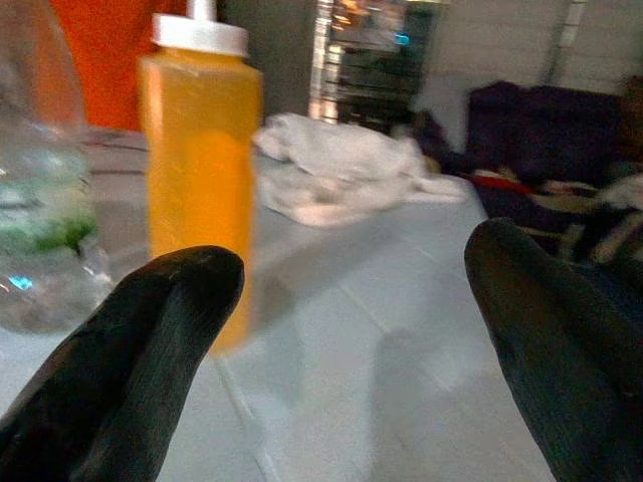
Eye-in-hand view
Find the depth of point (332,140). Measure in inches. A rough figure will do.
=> 20
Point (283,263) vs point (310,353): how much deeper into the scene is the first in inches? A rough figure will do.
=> 4
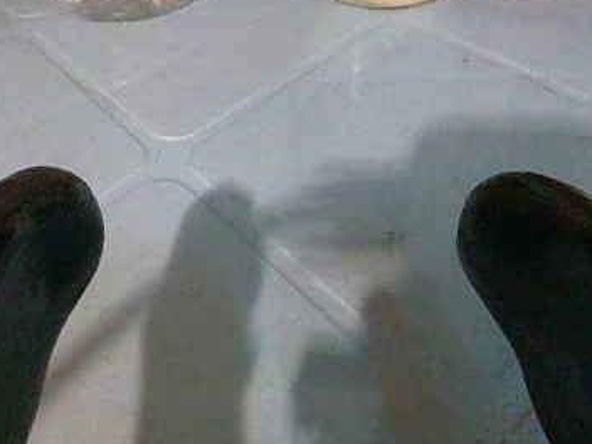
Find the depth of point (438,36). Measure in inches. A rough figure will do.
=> 9
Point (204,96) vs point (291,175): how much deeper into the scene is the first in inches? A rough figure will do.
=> 1
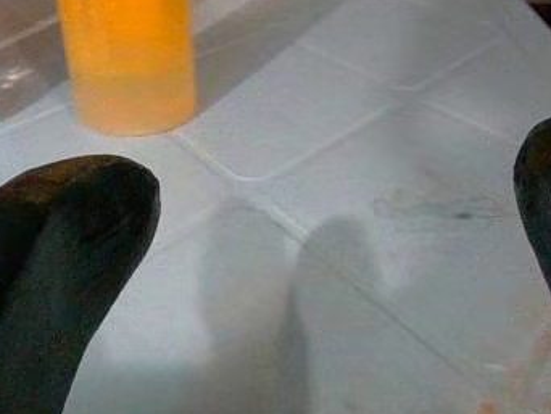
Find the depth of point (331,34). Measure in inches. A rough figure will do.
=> 14
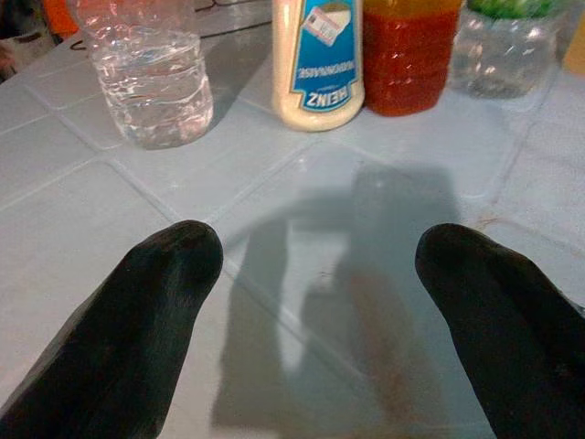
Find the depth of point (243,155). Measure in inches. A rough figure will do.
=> 9
